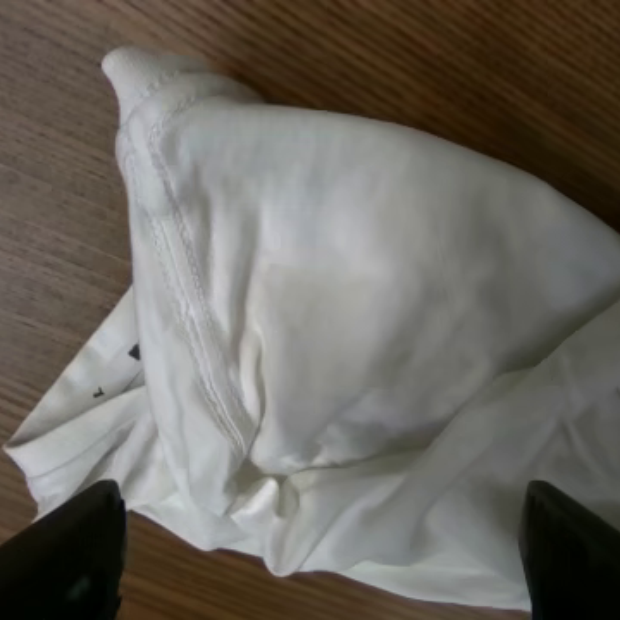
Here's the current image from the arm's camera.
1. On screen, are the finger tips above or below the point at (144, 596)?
Above.
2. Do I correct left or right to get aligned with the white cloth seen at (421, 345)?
Right.
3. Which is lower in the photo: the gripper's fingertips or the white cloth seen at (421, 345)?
The gripper's fingertips.
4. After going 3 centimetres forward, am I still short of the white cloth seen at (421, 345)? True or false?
True.
